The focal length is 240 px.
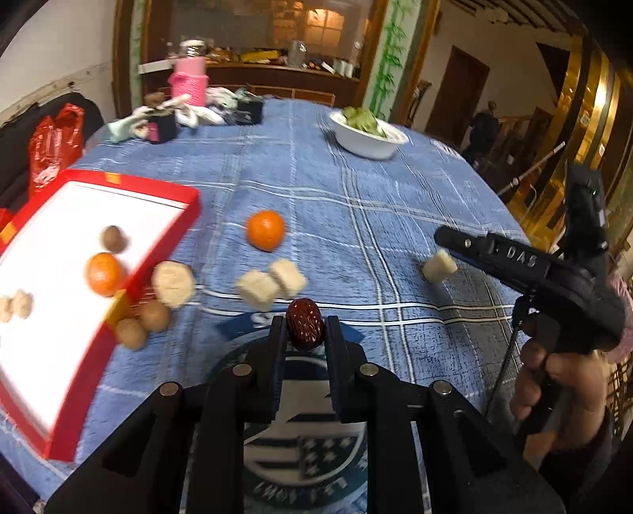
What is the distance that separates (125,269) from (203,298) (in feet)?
0.232

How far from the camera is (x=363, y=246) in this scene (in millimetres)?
235

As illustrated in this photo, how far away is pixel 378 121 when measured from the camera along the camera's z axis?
0.423m

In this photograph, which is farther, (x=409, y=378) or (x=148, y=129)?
(x=148, y=129)

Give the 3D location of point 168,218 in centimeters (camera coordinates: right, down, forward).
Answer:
(-13.6, -4.1, 21.4)

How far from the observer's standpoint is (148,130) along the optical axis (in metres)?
0.312

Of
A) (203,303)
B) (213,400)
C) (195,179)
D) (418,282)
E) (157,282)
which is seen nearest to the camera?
(213,400)

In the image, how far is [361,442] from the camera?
11.6 centimetres

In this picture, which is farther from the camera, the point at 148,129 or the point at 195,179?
the point at 148,129

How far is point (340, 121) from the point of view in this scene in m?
0.401

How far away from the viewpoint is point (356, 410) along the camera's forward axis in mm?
65

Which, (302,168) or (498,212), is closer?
(302,168)

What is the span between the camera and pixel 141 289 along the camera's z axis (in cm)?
14.5

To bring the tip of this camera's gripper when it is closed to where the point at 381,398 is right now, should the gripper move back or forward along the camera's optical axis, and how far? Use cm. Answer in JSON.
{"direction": "back", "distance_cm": 6.8}

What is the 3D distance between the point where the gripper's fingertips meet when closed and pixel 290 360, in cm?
3.7

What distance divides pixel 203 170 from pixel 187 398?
0.936ft

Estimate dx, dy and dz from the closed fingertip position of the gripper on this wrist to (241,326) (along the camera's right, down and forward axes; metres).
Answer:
(-0.043, 0.011, 0.028)

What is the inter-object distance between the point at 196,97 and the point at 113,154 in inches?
8.43

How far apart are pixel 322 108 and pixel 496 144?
2.962m

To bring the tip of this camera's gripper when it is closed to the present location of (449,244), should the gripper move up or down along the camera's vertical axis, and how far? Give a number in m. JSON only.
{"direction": "up", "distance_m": 0.046}

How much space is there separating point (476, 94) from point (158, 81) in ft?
16.175

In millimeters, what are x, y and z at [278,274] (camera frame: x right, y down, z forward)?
(-18, 11, 167)

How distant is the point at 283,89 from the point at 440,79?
13.031ft

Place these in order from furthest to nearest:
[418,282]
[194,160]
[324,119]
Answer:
[324,119] → [194,160] → [418,282]

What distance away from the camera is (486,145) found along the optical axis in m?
2.198

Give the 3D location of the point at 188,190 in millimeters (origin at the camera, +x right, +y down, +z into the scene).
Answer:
(-114, -67, 211)

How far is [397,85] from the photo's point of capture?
1.031 meters
